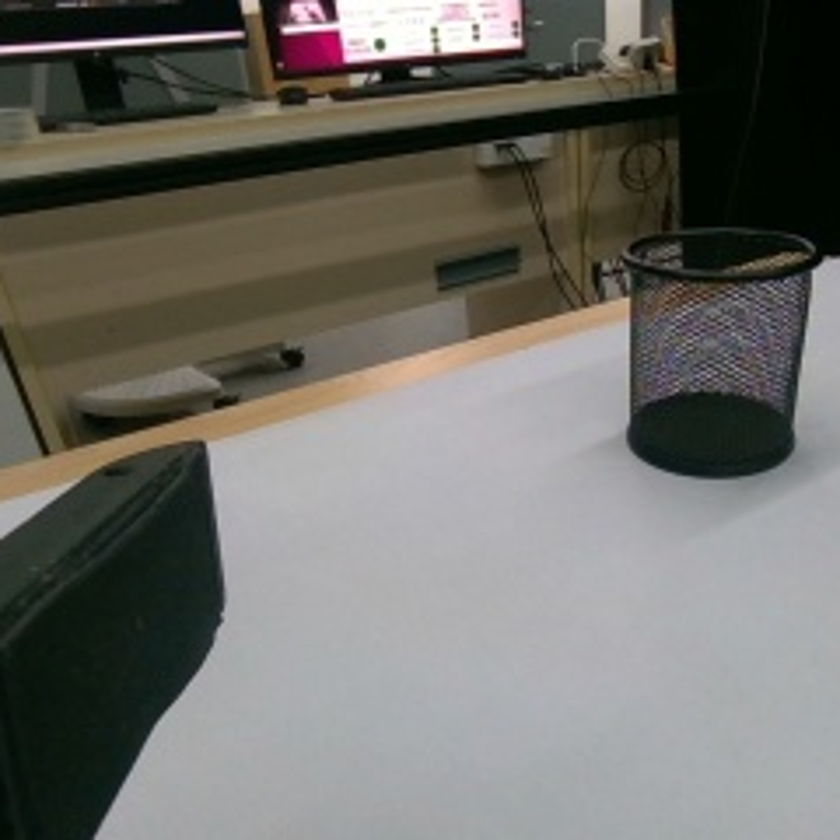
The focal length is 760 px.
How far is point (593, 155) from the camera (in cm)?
172.0
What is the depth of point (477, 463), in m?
0.388
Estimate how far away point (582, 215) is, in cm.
177.3
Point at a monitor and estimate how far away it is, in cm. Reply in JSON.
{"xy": [334, 36], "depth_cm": 167.0}
